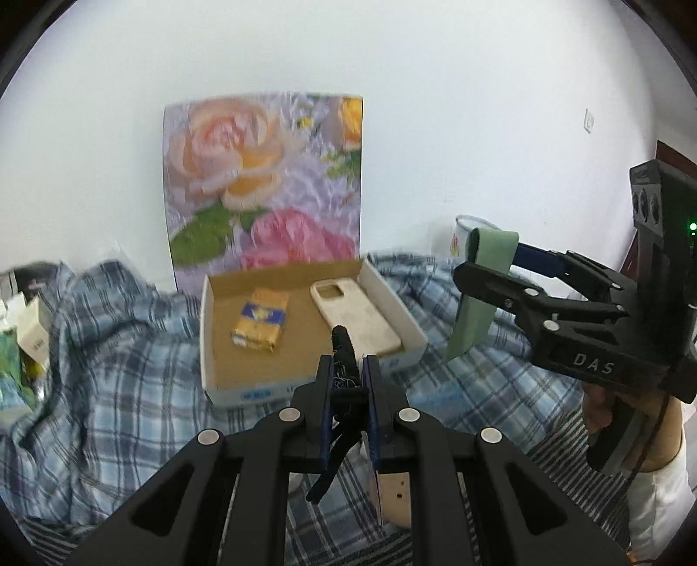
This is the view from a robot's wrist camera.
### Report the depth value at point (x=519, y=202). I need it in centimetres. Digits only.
62.1

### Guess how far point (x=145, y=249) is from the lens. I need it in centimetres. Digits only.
35.0

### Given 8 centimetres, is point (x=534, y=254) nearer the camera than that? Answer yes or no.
no

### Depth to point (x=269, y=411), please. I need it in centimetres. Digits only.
23.8

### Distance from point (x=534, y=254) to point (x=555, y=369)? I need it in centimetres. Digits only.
11.3

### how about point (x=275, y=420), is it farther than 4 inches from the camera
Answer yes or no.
no

